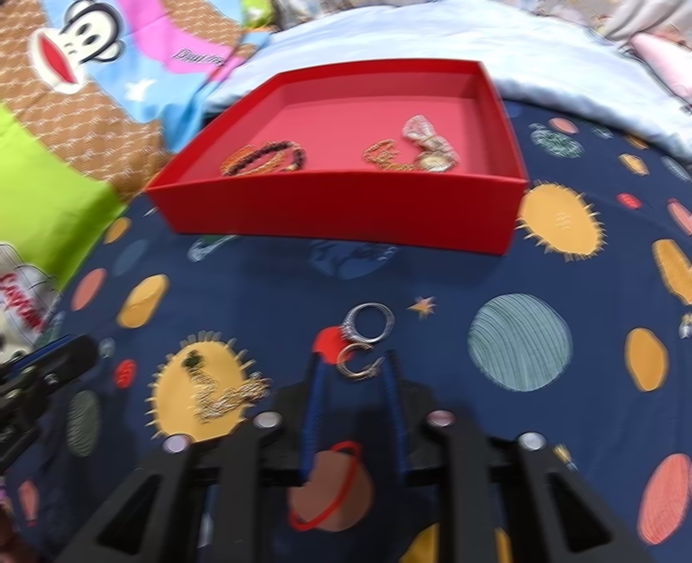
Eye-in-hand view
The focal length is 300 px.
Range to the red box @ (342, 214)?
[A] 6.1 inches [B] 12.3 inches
A
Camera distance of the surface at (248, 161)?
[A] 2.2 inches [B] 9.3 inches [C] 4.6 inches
B
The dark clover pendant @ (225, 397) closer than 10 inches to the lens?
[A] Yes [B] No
A
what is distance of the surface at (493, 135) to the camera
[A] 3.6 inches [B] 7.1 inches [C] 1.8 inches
B
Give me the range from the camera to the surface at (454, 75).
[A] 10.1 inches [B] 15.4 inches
A
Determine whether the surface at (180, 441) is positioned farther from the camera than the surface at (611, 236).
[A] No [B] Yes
A
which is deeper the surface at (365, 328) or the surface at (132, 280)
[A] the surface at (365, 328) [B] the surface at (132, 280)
B
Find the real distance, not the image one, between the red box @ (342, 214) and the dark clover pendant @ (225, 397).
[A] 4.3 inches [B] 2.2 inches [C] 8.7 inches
A
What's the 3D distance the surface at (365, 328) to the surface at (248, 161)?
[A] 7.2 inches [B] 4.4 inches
A
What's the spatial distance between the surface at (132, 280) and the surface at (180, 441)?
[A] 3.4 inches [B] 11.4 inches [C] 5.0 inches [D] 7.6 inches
D
